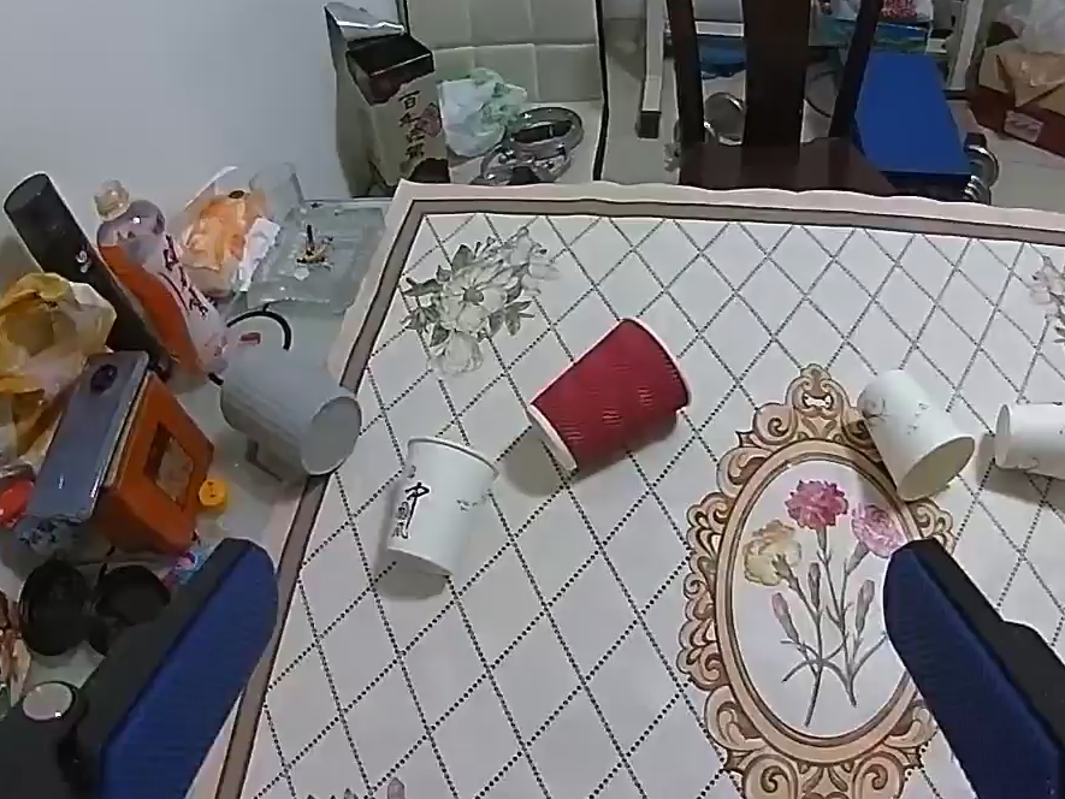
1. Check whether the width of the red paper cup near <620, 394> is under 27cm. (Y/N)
Y.
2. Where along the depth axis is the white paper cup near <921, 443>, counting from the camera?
48.8cm.
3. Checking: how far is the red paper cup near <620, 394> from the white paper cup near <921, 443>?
22.5cm.
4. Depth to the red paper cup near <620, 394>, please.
53.9cm.
